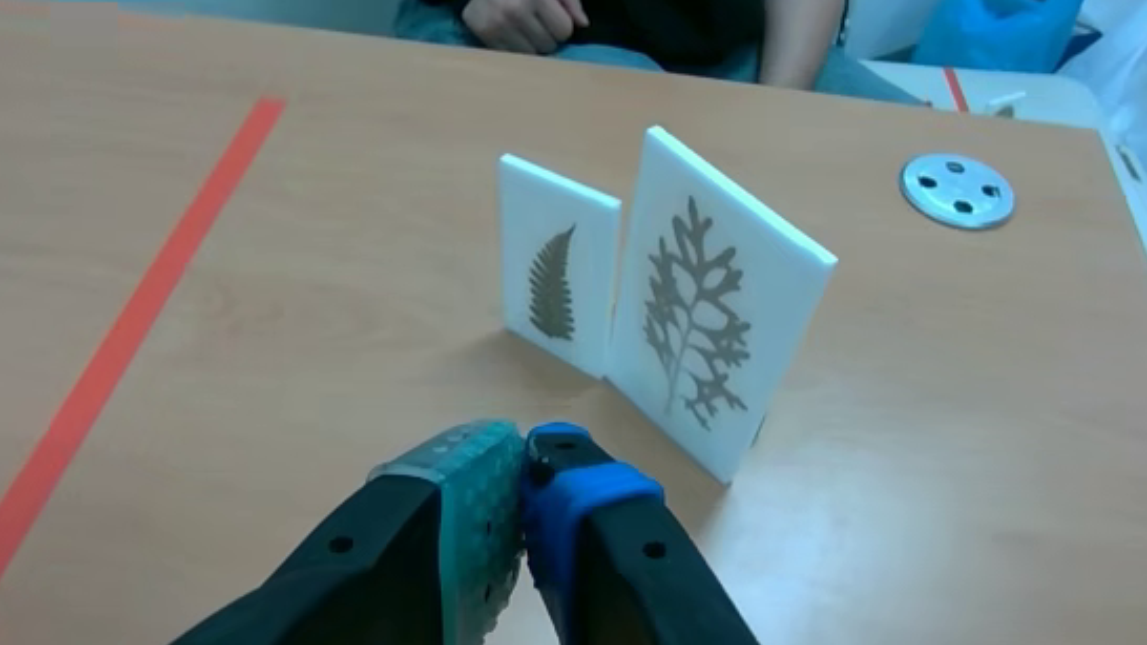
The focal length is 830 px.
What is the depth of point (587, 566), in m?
0.10
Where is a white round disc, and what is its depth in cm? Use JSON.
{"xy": [961, 188], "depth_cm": 55.2}
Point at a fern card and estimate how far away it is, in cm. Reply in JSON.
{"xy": [561, 269], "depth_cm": 40.1}
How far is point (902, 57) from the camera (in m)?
1.79
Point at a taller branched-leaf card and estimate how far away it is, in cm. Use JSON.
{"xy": [715, 303], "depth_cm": 34.5}
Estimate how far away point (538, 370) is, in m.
0.45
